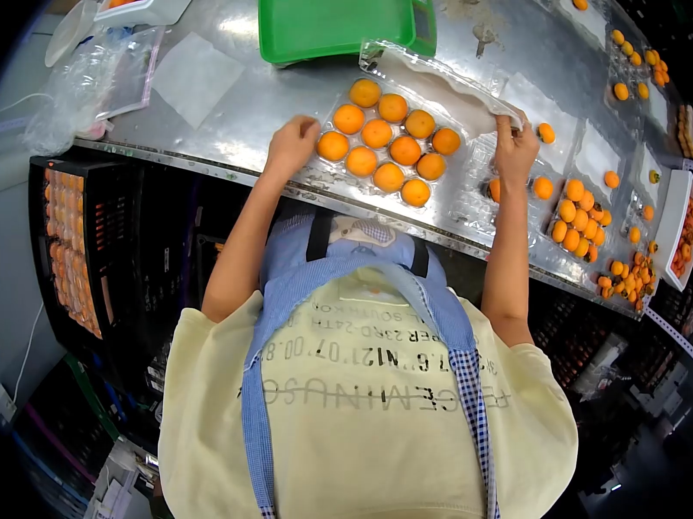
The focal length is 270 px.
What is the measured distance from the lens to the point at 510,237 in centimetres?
32.5

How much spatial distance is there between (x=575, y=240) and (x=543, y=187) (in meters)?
0.174

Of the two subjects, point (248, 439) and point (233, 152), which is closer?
point (248, 439)

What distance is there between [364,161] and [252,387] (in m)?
0.357

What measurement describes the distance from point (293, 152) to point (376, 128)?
141mm

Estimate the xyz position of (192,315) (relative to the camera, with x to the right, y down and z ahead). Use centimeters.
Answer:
(-17.1, 6.1, 25.4)

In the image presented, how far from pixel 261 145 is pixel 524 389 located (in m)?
0.524

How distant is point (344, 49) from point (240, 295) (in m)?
0.356

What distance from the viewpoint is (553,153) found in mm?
403

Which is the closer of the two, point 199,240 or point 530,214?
point 530,214

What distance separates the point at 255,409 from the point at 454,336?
0.167 meters

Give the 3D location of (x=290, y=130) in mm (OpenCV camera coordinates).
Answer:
(-83, -184, 344)

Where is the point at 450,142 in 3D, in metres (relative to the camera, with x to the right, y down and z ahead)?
(0.172, -0.199, 0.395)

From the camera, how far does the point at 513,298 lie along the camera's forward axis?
0.328 m

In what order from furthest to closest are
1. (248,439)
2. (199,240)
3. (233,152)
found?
1. (199,240)
2. (233,152)
3. (248,439)

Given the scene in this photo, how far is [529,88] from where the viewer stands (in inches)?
13.91

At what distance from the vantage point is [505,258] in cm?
33.1

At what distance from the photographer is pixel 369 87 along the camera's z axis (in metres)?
0.360

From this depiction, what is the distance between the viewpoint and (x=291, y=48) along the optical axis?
0.922 ft

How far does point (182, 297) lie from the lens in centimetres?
82.6

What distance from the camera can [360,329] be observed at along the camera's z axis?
0.204 meters

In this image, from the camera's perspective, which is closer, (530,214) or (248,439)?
(248,439)

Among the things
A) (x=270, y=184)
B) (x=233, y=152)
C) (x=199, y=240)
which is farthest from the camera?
(x=199, y=240)
